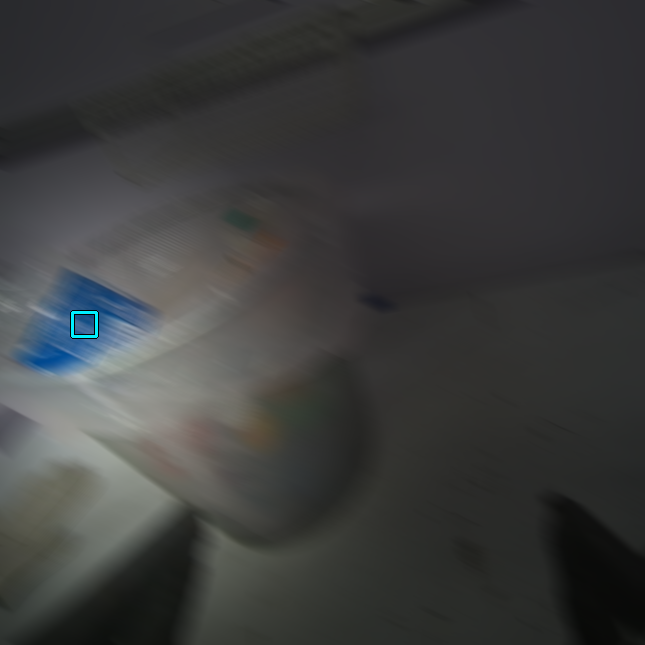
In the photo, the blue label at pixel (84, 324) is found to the left of the gripper.
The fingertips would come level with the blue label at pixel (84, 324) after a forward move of 156 millimetres.
